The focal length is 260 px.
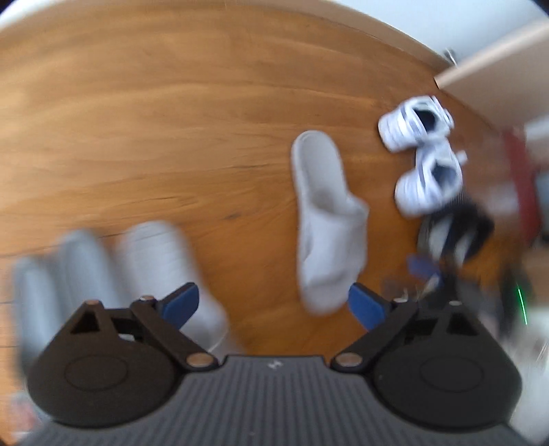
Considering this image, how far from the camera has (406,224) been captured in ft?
1.55

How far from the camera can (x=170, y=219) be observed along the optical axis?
1.005ft

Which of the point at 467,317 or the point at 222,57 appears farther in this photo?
the point at 222,57

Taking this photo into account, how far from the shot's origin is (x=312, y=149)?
0.39m

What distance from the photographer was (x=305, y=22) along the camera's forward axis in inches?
17.63

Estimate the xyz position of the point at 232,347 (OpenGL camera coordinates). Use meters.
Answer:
(-0.062, -0.176, -0.319)

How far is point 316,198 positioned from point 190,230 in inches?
7.47

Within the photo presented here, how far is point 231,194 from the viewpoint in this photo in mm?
346

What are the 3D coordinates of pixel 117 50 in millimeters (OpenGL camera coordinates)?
(-278, 300, -296)

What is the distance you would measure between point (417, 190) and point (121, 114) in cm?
52.3

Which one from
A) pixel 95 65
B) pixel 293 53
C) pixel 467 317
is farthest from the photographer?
pixel 293 53

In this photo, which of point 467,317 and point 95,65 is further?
point 95,65

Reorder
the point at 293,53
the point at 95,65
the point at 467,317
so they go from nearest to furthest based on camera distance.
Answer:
the point at 467,317
the point at 95,65
the point at 293,53

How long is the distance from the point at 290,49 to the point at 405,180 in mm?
351

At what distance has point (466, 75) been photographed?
1.838 ft

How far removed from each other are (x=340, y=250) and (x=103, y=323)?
342mm

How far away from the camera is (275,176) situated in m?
0.37

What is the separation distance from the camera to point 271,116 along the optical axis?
38.0 cm

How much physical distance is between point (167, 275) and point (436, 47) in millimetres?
967

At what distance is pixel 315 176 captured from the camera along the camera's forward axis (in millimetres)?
385

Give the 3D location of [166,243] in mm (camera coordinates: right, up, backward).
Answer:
(-138, -27, -293)

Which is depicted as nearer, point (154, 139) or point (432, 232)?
point (154, 139)

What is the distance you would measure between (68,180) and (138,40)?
0.901 feet
